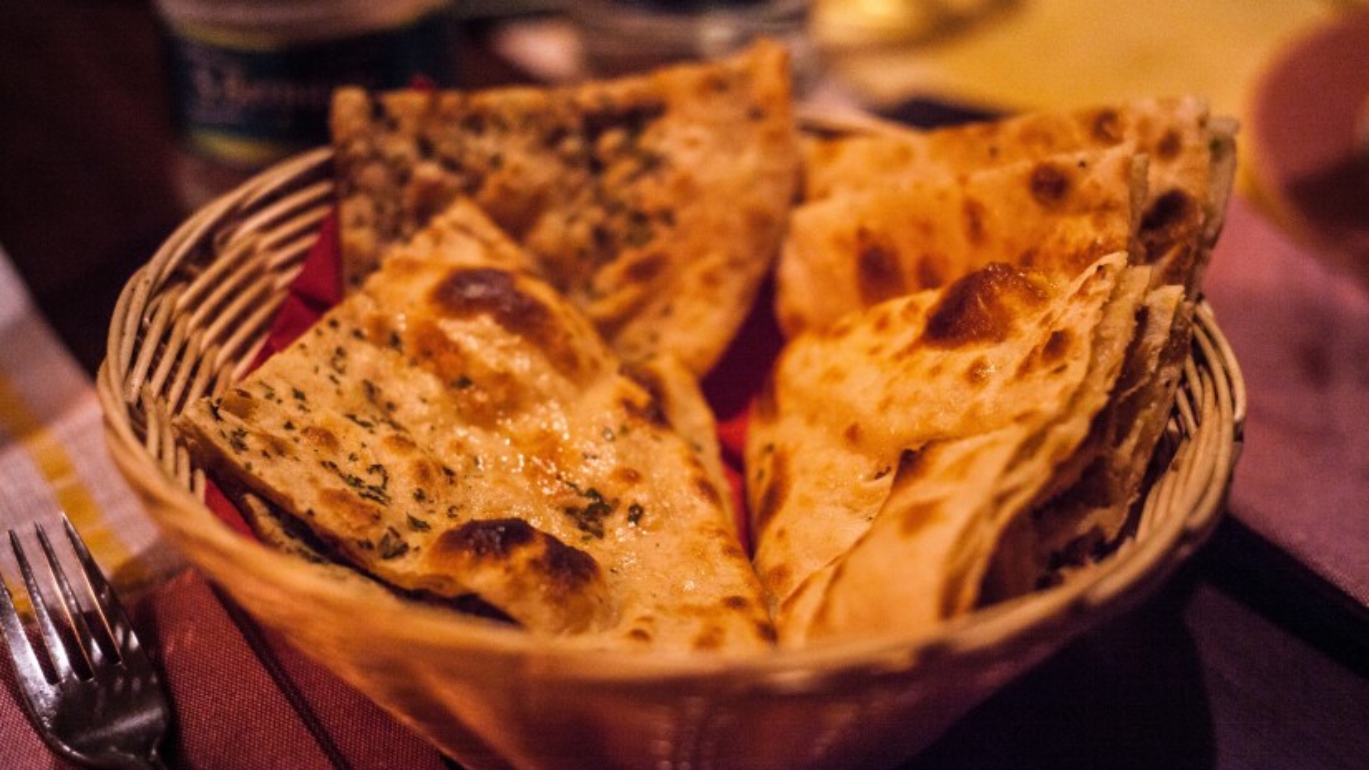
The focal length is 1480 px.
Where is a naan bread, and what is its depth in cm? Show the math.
Pixel: (496, 458)
Edge pixels: (272, 359), (755, 578)
Apparent span = √((755 - 272)² + (578 - 359)²) = 530 px
Real span ≈ 12.2 cm
Depth = focal length × real span / apparent span = 1480 × 12.2 / 530 = 34.1 cm
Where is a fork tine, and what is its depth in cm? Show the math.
Pixel: (42, 614)
Edge pixels: (10, 530), (65, 677)
Apparent span = √((65 - 10)² + (677 - 530)²) = 157 px
Real span ≈ 3.4 cm
Depth = focal length × real span / apparent span = 1480 × 3.4 / 157 = 32.1 cm
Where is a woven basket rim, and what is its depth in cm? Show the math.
Pixel: (652, 662)
Edge pixels: (113, 447), (1150, 588)
Apparent span = √((1150 - 113)² + (588 - 447)²) = 1047 px
Real span ≈ 18.3 cm
Depth = focal length × real span / apparent span = 1480 × 18.3 / 1047 = 25.9 cm
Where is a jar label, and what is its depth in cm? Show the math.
Pixel: (291, 83)
Edge pixels: (175, 107), (453, 50)
Apparent span = √((453 - 175)² + (107 - 50)²) = 284 px
Real span ≈ 8.6 cm
Depth = focal length × real span / apparent span = 1480 × 8.6 / 284 = 44.8 cm
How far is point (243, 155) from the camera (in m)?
0.46
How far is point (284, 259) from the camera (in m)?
0.41
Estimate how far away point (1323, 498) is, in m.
0.38
